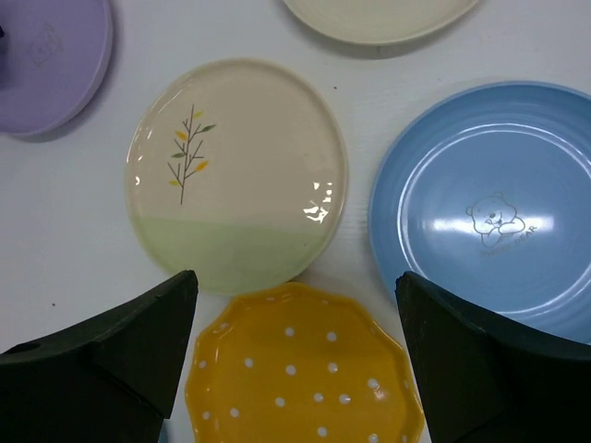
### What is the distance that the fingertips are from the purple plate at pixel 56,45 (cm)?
40.5

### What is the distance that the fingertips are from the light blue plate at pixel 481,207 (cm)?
19.5

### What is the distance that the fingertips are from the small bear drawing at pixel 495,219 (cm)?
20.0

